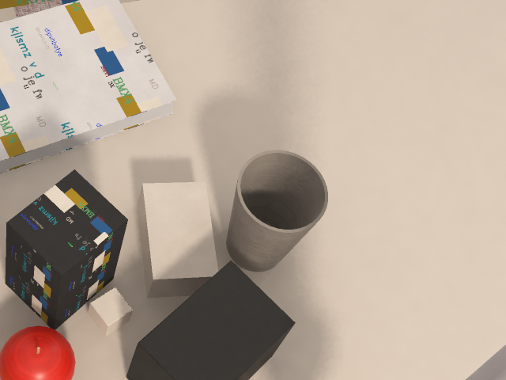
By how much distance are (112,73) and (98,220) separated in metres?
0.245

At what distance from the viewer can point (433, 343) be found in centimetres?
99.5

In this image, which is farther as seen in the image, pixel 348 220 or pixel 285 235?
pixel 348 220

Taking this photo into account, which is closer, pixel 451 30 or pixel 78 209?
pixel 78 209

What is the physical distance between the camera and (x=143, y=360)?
84.9 cm

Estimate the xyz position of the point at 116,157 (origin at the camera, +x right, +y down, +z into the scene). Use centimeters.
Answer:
(-13.8, -3.2, 101.7)

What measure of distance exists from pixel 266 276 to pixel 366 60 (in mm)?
307

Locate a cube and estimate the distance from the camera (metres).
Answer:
(110,311), 0.907 metres

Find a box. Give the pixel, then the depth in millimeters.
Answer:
(213, 333), 852 millimeters

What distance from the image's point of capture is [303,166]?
93.2 cm

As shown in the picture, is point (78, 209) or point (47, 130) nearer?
point (78, 209)

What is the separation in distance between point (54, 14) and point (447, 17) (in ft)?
1.541

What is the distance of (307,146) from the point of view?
1.075 meters

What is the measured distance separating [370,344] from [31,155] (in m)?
0.380

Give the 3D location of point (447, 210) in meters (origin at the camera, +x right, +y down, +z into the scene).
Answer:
(0.208, 0.022, 1.076)

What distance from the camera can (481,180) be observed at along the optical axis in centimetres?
110.5

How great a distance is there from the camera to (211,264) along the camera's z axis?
0.934 metres

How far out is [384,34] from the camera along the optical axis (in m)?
1.176

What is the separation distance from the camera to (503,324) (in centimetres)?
102.3
